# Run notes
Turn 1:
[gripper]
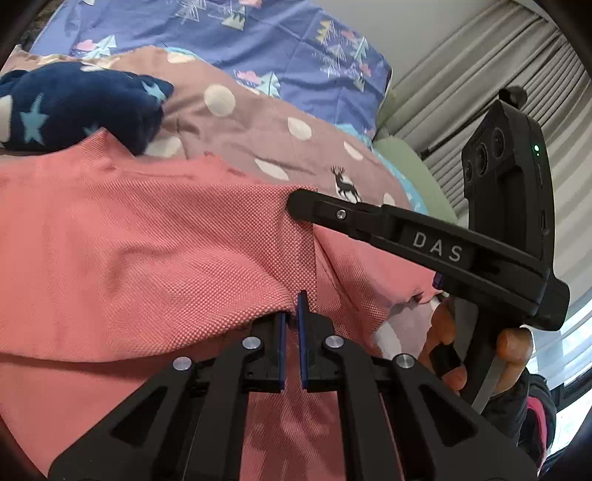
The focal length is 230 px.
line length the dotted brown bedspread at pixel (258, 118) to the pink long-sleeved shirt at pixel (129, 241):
395 millimetres
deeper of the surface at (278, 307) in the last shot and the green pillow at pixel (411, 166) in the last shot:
The green pillow at pixel (411, 166) in the last shot
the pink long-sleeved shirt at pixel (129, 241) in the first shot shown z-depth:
118 millimetres
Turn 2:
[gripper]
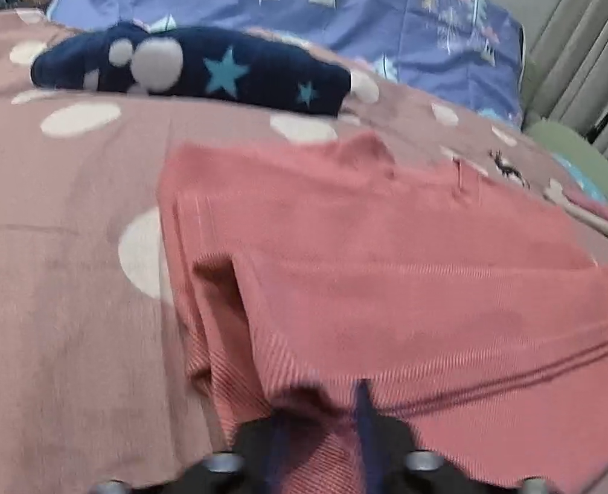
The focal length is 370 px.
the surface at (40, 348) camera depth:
115 millimetres
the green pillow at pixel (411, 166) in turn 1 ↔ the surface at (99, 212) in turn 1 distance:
1096 millimetres
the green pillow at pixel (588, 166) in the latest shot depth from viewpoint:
929 millimetres
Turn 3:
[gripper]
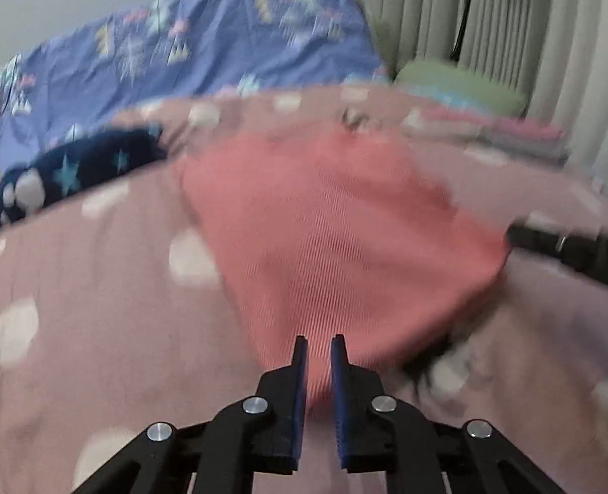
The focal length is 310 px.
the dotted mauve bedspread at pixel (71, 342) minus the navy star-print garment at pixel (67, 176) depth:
-190 millimetres
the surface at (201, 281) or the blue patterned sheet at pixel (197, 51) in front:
The surface at (201, 281)
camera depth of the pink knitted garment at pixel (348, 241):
171 millimetres
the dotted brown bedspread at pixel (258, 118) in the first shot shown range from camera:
419 millimetres
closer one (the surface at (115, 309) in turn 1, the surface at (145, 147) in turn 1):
The surface at (115, 309) in turn 1
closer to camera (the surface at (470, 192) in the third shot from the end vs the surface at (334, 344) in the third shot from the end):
The surface at (334, 344) in the third shot from the end
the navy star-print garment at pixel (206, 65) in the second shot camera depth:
362 millimetres
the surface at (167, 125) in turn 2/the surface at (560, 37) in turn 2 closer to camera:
The surface at (167, 125) in turn 2
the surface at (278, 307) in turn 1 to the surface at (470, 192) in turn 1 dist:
145 millimetres
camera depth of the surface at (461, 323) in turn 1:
98 millimetres
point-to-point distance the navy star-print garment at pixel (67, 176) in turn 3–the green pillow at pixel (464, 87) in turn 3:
1135 millimetres
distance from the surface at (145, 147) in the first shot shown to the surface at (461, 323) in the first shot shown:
335 millimetres
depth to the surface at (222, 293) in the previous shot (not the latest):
145 millimetres
